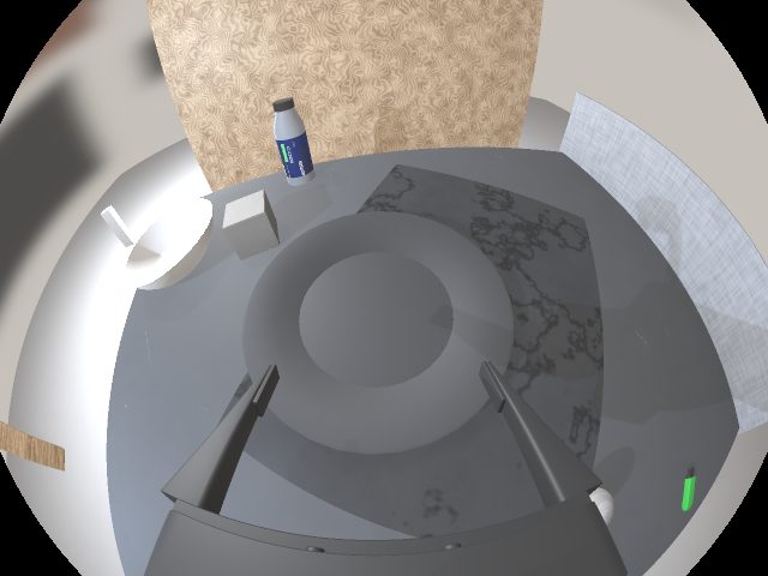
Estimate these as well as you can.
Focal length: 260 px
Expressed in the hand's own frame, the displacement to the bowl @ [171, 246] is 317 mm left, 36 mm up and 208 mm forward.
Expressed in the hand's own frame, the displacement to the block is 138 mm left, 59 mm up and 161 mm forward.
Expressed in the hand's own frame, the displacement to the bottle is 118 mm left, 163 mm up and 265 mm forward.
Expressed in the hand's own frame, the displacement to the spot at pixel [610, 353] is 238 mm right, 46 mm down and 45 mm forward.
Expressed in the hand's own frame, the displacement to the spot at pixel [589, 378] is 197 mm right, 59 mm down and 30 mm forward.
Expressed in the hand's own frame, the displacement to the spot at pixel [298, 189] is 121 mm left, 96 mm up and 295 mm forward.
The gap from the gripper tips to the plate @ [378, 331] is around 92 mm.
